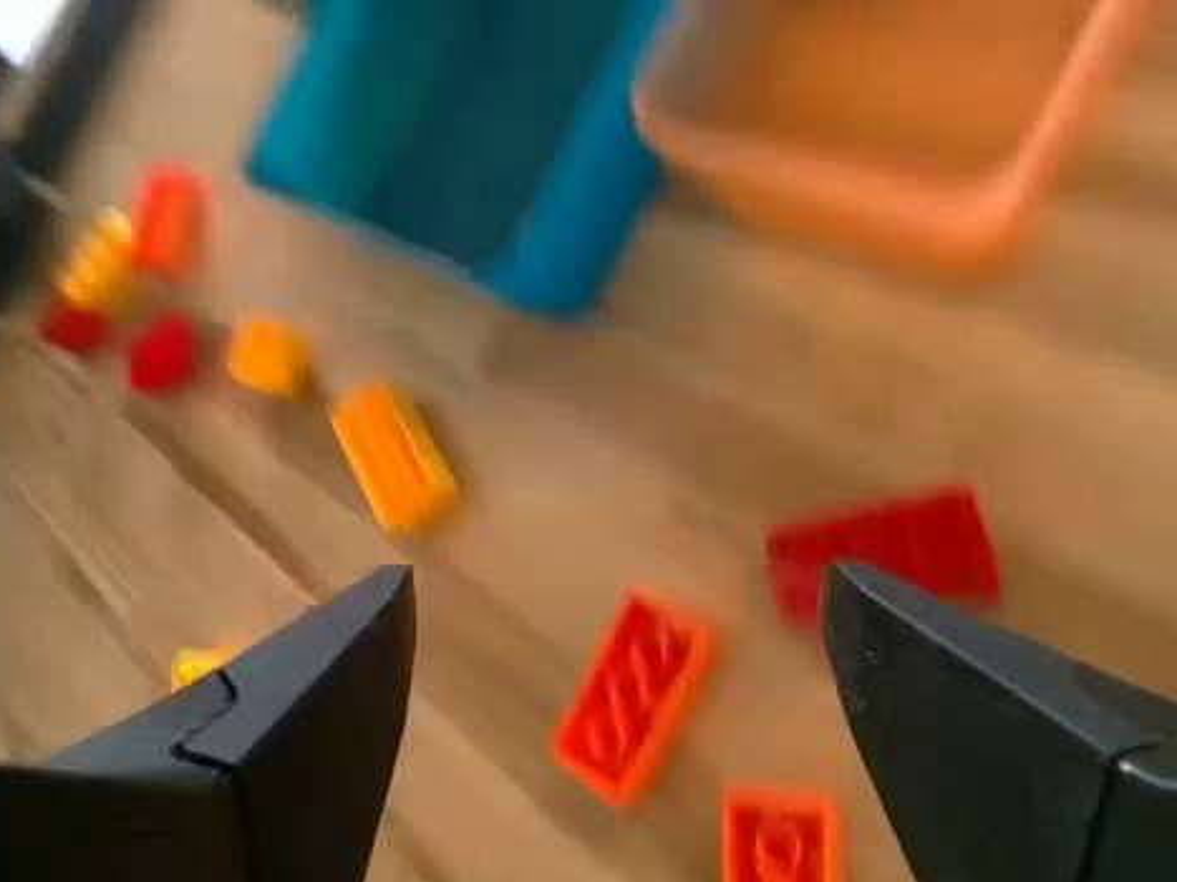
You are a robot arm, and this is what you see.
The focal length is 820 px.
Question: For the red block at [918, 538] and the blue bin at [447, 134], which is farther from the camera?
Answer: the blue bin

